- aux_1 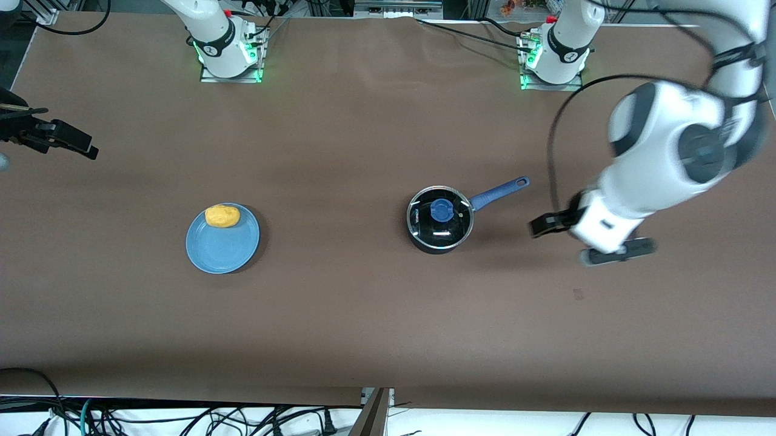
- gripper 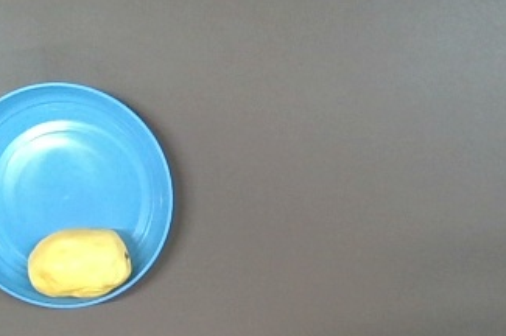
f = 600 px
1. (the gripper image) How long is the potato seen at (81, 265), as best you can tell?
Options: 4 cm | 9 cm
9 cm
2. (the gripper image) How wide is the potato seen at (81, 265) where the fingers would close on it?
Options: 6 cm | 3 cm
6 cm
